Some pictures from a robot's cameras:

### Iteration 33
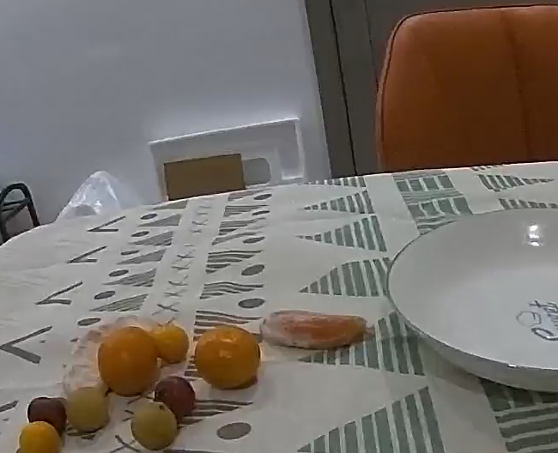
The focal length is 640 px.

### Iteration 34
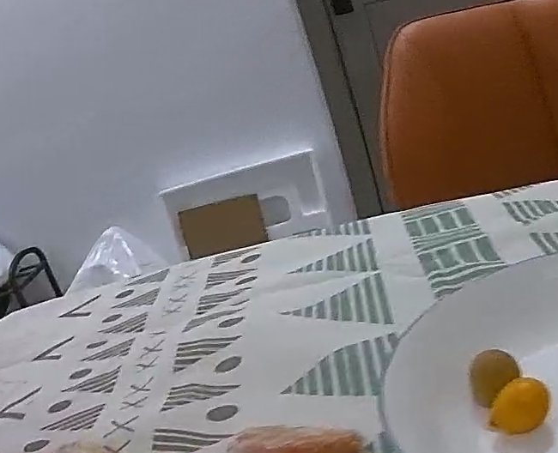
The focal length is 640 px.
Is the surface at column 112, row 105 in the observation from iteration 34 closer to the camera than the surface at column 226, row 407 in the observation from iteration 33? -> no
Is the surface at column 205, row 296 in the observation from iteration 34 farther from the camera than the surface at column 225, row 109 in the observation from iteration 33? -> no

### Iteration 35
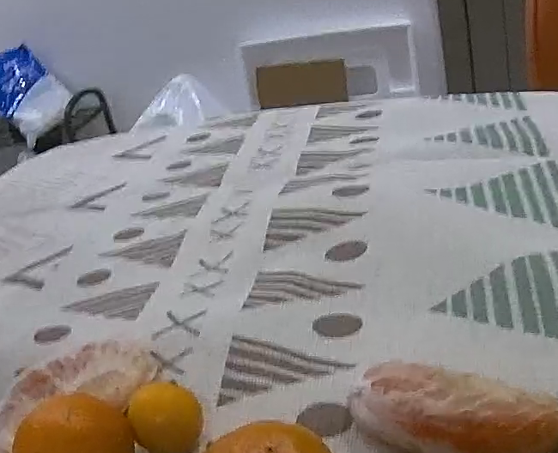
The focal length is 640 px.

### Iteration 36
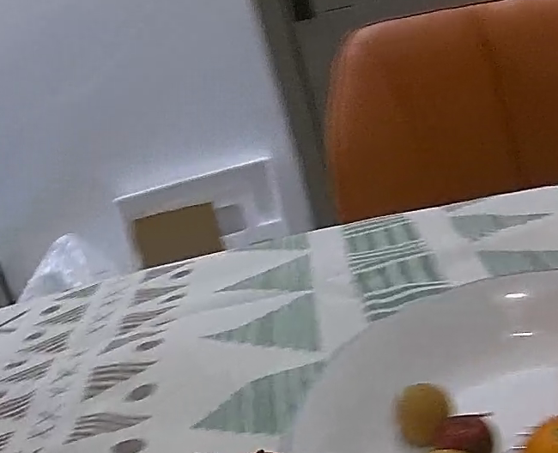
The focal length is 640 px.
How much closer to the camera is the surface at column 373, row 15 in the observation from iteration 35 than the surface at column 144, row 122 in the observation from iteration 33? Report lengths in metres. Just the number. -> 0.35
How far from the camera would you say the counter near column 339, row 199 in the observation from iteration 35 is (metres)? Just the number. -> 0.32
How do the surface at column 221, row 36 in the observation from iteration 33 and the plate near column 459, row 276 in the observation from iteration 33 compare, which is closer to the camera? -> plate near column 459, row 276 in the observation from iteration 33
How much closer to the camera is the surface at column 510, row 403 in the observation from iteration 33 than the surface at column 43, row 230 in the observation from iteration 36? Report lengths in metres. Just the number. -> 1.56
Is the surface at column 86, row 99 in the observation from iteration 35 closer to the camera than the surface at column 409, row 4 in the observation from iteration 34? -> no
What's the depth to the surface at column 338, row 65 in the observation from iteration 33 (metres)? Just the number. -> 1.82
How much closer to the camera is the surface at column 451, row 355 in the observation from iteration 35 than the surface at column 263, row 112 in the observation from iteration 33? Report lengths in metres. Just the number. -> 1.69
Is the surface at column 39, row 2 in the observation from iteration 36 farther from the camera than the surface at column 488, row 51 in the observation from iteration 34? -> yes
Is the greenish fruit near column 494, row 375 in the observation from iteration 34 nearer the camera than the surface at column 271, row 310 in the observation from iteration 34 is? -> yes
